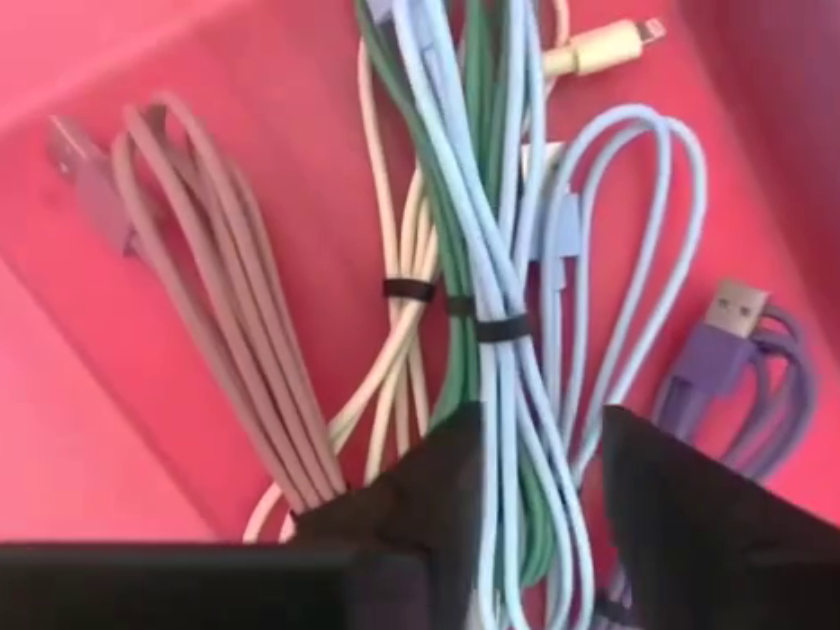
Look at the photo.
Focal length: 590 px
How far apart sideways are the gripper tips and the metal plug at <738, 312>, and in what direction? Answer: Looks like 5.1 centimeters to the right.
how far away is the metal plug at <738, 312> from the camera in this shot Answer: 14.5 centimeters.
